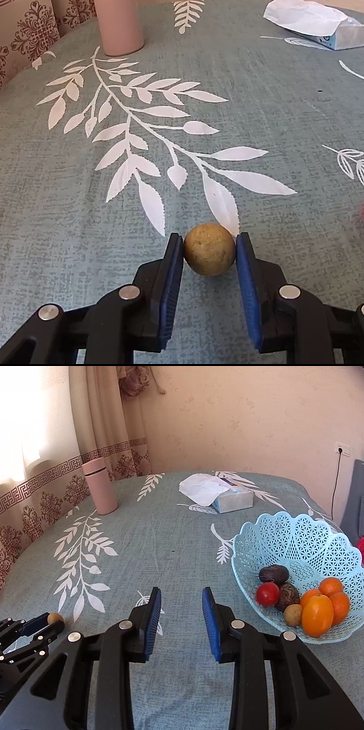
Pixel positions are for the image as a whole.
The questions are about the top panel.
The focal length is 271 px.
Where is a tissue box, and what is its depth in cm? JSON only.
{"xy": [318, 23], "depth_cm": 33.3}
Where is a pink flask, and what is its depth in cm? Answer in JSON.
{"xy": [116, 3], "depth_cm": 31.0}
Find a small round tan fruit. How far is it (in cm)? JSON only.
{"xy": [210, 250], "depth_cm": 11.3}
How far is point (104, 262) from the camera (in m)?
0.139
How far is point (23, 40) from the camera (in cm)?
41.1
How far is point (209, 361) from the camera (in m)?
0.101
